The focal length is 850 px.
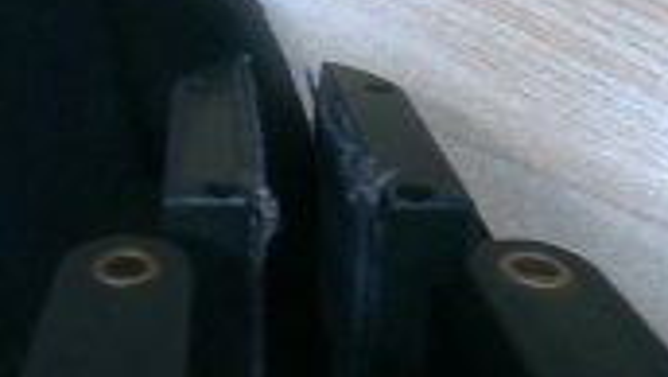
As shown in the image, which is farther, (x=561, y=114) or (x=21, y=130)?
(x=561, y=114)

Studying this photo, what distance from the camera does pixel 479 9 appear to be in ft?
0.39

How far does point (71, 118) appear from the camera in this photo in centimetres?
9.4

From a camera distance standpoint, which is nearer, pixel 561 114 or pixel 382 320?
pixel 382 320

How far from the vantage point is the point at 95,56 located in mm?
95

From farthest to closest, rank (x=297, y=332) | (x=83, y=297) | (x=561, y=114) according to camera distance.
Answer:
(x=561, y=114) > (x=297, y=332) > (x=83, y=297)

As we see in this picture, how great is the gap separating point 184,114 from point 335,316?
2.6cm

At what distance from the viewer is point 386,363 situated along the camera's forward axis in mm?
82

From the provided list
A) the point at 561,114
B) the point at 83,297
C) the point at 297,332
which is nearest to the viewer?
the point at 83,297

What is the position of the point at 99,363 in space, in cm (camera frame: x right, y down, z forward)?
(-1.7, 1.2, 6.0)

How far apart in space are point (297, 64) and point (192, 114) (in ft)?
0.09

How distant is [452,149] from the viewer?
0.12m

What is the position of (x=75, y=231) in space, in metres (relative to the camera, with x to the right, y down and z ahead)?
(-0.029, 0.005, 0.091)

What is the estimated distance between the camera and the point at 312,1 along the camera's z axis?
0.12 meters

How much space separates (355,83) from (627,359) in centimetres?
4.0

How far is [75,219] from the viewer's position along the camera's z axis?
9.2cm

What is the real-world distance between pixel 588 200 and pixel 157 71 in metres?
0.06

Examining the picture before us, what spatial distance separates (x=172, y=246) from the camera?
0.07 meters

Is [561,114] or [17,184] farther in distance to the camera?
[561,114]

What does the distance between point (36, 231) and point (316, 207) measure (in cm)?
3.1

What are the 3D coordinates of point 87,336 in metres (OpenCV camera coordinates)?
(-0.018, 0.011, 0.062)

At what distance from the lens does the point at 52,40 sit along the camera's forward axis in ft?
0.31
